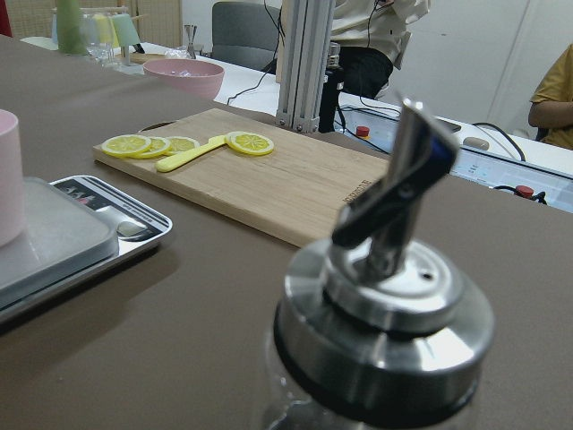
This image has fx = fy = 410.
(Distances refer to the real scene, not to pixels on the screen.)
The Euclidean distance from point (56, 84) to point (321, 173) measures 22.1 inches.
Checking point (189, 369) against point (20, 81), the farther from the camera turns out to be point (20, 81).
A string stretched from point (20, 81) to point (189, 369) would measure 28.7 inches.
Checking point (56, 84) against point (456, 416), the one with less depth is point (456, 416).
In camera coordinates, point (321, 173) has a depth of 20.2 inches.
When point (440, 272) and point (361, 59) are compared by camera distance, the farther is point (361, 59).
